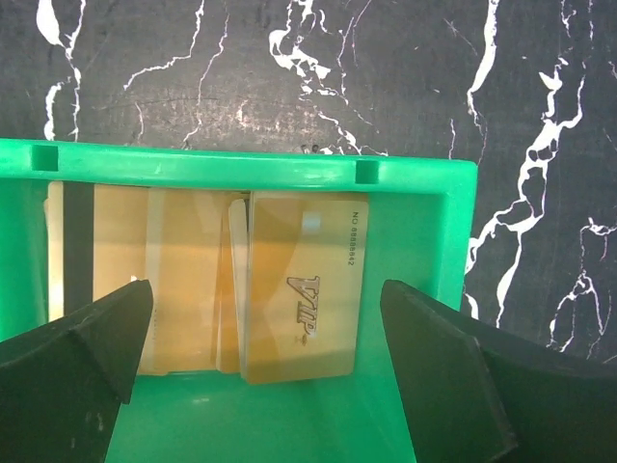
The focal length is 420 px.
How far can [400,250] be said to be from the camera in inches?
6.42

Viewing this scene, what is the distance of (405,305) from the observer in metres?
0.124

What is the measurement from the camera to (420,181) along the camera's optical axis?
0.424ft

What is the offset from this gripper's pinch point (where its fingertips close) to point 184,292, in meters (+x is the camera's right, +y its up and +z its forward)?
(-0.034, -0.008, 0.035)

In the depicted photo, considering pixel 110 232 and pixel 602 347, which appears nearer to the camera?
pixel 110 232

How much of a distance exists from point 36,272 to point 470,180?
0.578ft

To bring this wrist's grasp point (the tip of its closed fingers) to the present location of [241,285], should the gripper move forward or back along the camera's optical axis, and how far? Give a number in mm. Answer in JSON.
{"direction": "forward", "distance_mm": 38}

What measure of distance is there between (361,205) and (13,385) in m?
0.150

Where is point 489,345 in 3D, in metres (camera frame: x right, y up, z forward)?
(0.036, -0.023, 0.086)

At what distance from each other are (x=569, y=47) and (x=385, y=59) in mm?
94

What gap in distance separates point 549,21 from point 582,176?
79 mm

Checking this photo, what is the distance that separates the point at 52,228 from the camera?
0.171 meters

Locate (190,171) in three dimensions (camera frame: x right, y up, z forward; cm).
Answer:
(-3.3, 1.7, 11.3)

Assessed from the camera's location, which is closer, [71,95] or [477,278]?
[71,95]

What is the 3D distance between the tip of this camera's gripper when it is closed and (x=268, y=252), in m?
0.036

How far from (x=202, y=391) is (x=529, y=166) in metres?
0.195

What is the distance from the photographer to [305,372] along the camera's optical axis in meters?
0.197

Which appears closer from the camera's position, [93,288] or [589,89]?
[93,288]

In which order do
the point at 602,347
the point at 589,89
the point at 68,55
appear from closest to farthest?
the point at 68,55 → the point at 589,89 → the point at 602,347

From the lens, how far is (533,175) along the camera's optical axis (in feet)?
0.735

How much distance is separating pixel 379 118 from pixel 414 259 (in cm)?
8.1

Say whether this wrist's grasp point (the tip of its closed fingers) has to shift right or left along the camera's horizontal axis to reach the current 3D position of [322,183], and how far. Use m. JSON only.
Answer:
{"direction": "right", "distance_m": 0.025}

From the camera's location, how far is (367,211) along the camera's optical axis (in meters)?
0.191

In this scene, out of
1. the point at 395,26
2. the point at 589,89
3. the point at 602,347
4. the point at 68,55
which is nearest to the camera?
the point at 68,55

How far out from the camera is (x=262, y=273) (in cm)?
18.3

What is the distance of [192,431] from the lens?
162mm

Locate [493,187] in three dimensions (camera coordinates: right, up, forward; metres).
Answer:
(0.093, 0.022, 0.221)
